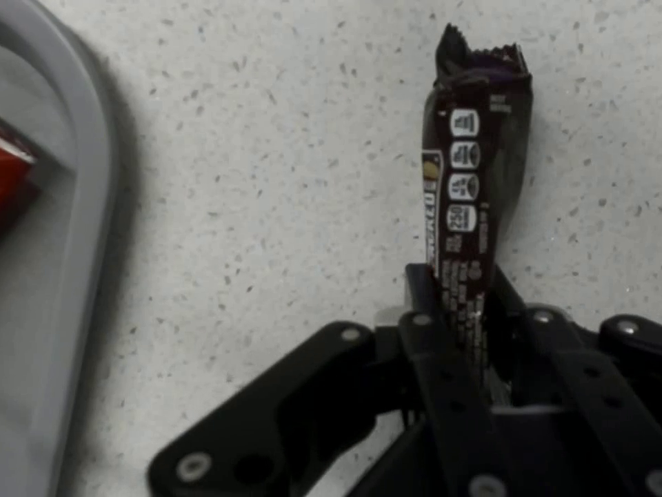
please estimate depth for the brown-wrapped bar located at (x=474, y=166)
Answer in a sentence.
The camera is 5.0 inches from the brown-wrapped bar located at (x=474, y=166).
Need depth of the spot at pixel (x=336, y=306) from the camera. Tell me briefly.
7.0 inches or so.
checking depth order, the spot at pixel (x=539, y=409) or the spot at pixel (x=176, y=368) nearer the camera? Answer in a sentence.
The spot at pixel (x=539, y=409) is the nearer one.
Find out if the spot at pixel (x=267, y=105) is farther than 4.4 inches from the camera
Yes.
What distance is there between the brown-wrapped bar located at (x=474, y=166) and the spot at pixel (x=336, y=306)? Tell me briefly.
~3.0 inches
